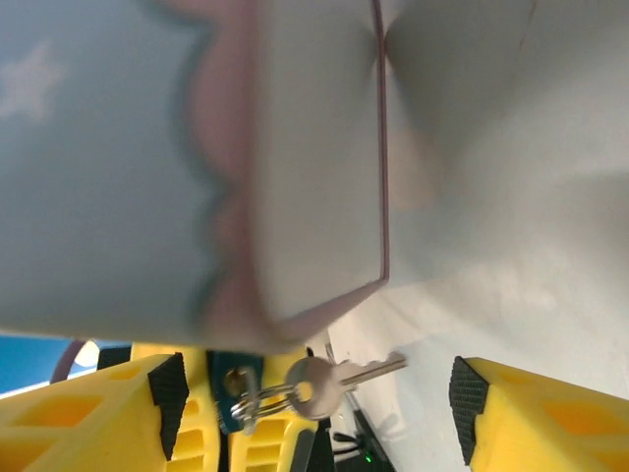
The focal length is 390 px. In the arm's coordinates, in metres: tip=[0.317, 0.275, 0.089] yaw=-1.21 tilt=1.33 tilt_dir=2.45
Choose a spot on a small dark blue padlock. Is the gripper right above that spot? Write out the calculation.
Small dark blue padlock: pixel (228, 396)
Where the gripper would land: (591, 296)
Gap right in the image ≈ -0.002 m
Gap up in the image ≈ -0.006 m
Image right, in the arm's axes = (cos(yaw), sin(yaw)) = (cos(-1.21), sin(-1.21)) = (0.353, -0.936)
Image up, in the arm's axes = (-sin(yaw), cos(yaw)) = (0.936, 0.353)
Move = gap right × image right + gap up × image up = -0.002 × (0.353, -0.936) + (-0.006) × (0.936, 0.353) = (-0.006, 0.000) m
New position = tip + move = (0.317, 0.275) + (-0.006, 0.000) = (0.311, 0.275) m
Length of the move = √((-0.006)² + 0.000²) = 0.006 m
Lined up (within 0.02 m)? 0.006 < 0.02, so yes
